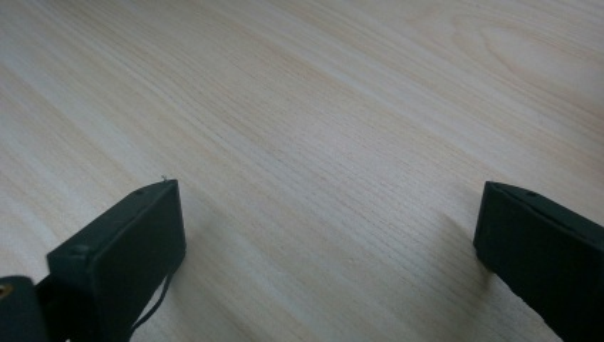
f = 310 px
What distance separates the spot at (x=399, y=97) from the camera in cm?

12.8cm.

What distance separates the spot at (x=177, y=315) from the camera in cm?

9.2cm.

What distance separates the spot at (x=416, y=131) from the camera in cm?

12.0cm.

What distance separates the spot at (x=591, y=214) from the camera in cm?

10.5cm.

